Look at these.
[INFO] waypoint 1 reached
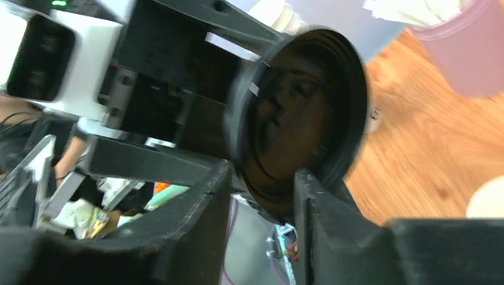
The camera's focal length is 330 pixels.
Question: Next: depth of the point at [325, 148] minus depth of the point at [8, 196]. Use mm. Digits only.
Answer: -425

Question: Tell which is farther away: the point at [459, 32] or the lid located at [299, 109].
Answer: point at [459, 32]

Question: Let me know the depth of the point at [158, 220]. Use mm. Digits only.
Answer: 88

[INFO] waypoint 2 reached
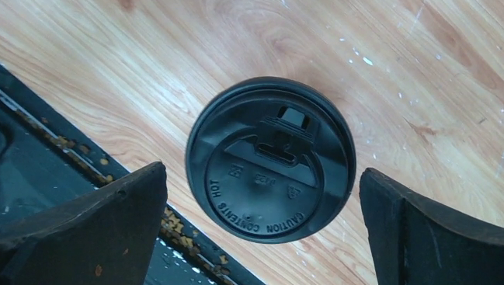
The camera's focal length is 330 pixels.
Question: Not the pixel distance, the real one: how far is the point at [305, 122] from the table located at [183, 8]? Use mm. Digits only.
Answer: 165

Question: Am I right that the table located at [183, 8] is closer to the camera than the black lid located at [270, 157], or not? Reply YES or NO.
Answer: NO

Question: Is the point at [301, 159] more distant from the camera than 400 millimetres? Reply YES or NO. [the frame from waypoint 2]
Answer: NO

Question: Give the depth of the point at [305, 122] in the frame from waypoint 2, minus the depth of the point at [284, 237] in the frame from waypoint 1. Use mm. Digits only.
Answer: -457

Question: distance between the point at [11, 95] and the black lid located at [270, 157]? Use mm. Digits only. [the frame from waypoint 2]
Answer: 278

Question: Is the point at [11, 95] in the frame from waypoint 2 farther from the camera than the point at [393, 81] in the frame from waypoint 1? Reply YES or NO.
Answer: NO

